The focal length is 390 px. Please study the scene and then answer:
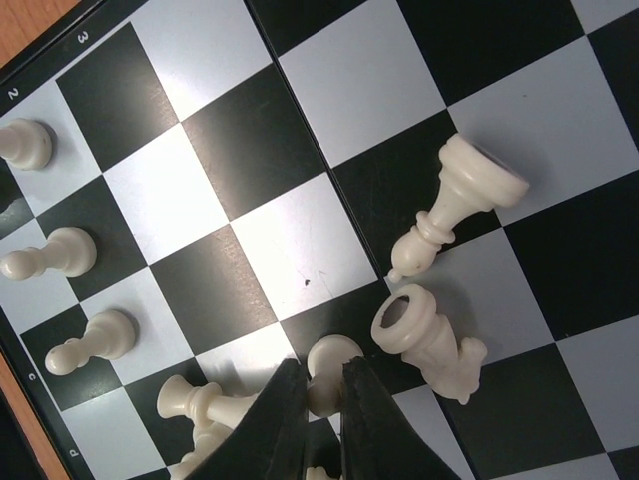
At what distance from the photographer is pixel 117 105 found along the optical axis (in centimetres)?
11.4

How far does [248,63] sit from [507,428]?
0.388 feet

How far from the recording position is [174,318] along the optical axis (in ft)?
0.398

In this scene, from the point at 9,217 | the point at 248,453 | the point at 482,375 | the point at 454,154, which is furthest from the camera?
the point at 9,217

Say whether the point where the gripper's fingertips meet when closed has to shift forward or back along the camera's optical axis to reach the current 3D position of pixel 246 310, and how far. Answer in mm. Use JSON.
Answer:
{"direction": "forward", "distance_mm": 19}

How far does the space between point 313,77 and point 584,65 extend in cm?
6.2

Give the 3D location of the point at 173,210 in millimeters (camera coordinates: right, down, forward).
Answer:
(-43, -8, 115)

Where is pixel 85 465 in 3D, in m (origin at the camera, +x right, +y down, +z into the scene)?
(-0.086, 0.083, 0.142)

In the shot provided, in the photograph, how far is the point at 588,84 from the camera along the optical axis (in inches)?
3.36

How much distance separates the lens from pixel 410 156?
0.097 metres

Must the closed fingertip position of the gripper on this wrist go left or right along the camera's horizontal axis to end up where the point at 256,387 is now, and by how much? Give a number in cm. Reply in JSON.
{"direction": "left", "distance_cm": 2.0}

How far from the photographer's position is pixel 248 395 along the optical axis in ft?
0.392

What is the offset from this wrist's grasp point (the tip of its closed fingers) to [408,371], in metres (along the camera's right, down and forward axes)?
(0.023, 0.002, 0.011)

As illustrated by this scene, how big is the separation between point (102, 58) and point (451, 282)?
117mm

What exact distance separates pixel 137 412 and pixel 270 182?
3.62 inches

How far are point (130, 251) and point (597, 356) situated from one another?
0.132 meters

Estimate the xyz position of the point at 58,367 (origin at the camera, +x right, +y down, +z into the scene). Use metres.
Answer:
(-0.071, 0.035, 0.105)

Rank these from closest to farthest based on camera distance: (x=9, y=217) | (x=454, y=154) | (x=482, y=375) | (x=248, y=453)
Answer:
1. (x=248, y=453)
2. (x=454, y=154)
3. (x=482, y=375)
4. (x=9, y=217)

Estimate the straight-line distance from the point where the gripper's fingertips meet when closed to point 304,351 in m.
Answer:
0.018

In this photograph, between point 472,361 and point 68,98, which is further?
point 68,98

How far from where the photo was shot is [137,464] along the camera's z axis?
0.445ft

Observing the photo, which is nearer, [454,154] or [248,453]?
[248,453]

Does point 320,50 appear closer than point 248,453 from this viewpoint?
No

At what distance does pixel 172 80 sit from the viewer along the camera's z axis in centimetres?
10.9

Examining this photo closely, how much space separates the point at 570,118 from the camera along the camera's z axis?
3.43 inches

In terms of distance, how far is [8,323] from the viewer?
0.457 ft

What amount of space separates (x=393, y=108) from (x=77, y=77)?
94 millimetres
